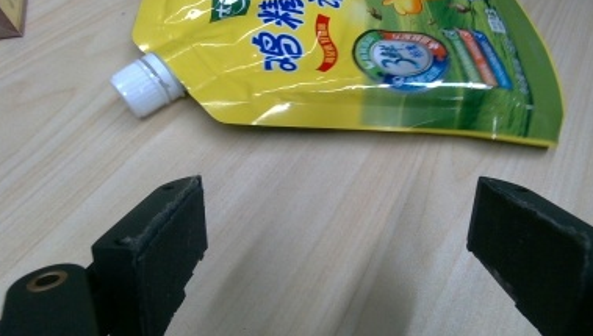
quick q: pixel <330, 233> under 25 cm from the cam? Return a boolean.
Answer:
True
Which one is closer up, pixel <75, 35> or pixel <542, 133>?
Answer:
Pixel <542, 133>.
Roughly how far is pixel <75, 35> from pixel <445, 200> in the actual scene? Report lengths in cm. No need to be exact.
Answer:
Approximately 20 cm.
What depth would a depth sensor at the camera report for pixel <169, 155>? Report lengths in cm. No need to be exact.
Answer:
Approximately 14 cm.
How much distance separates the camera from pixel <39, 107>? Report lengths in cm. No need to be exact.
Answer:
Approximately 15 cm.
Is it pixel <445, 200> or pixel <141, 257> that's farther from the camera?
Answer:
Pixel <445, 200>.
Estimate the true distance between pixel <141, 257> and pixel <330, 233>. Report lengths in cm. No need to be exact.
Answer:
Approximately 8 cm.
